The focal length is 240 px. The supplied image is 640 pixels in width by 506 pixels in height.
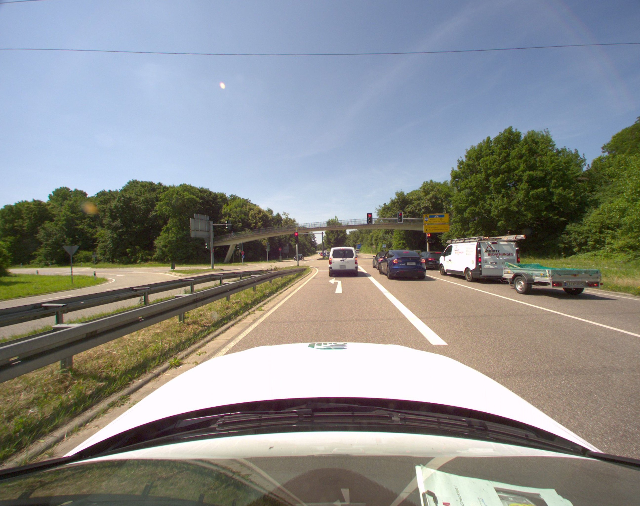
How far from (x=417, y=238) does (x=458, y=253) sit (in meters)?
36.4

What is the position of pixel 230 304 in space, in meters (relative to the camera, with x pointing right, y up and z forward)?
(-2.59, -1.42, 6.57)

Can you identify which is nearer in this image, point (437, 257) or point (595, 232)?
point (437, 257)

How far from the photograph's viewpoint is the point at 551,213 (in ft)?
74.1

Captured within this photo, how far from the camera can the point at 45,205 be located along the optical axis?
67891 millimetres

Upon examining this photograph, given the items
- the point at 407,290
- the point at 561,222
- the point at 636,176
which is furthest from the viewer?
the point at 561,222

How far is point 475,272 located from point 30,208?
100724 millimetres

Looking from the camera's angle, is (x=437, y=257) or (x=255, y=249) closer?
(x=437, y=257)

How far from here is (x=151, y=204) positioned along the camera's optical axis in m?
59.4

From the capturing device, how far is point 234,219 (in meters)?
61.6

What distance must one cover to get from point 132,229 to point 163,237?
10739 mm

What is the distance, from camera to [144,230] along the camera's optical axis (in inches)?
2304

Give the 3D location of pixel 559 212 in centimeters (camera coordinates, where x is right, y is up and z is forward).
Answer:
(2253, 370, 2295)

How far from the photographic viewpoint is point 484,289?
9.19 meters

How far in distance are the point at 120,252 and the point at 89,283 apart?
48.9 meters

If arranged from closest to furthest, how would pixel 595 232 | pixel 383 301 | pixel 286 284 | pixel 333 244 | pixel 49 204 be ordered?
pixel 383 301
pixel 286 284
pixel 595 232
pixel 333 244
pixel 49 204

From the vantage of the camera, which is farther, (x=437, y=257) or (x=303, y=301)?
(x=437, y=257)

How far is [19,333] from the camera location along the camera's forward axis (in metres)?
5.33

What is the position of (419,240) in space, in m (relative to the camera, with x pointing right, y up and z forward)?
(18.96, 2.21, 47.65)

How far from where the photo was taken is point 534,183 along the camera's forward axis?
22.8 metres

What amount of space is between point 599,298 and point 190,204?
211 ft

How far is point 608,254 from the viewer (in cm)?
1816

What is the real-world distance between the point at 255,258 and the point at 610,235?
59137 millimetres
